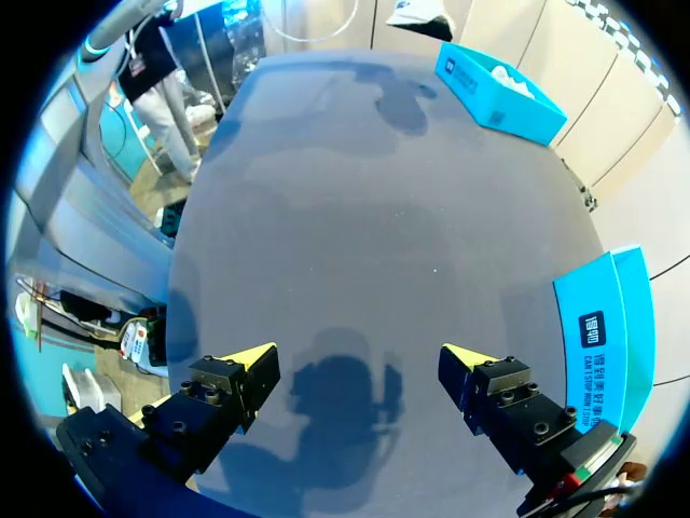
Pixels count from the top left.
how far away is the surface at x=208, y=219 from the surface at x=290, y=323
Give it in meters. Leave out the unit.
0.219
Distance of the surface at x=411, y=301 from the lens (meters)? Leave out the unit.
0.278
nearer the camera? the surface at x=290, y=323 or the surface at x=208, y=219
surface at x=290, y=323
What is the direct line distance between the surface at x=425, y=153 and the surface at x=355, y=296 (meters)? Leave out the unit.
0.292
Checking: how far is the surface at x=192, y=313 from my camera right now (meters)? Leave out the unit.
0.251
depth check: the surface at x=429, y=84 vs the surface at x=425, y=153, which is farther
surface at x=429, y=84
